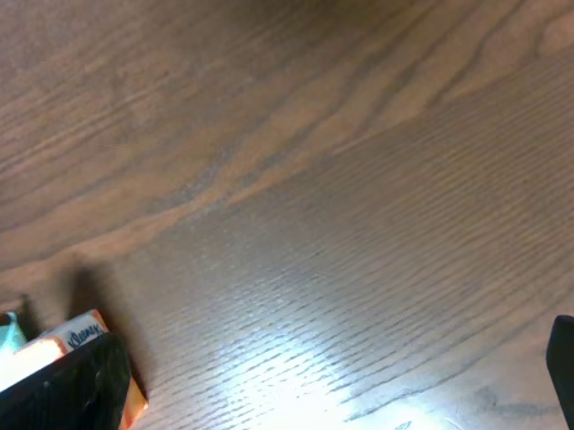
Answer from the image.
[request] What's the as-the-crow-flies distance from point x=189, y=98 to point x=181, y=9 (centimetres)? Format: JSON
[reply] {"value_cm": 5.5}
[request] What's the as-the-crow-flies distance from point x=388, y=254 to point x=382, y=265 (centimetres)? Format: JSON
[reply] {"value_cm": 0.8}
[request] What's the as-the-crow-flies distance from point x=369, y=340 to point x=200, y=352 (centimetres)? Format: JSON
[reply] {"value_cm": 11.1}
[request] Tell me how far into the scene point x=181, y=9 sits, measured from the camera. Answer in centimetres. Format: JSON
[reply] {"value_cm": 26.4}
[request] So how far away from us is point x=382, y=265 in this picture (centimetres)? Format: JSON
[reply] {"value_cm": 26.4}
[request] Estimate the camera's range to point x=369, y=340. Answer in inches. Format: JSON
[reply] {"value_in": 10.6}
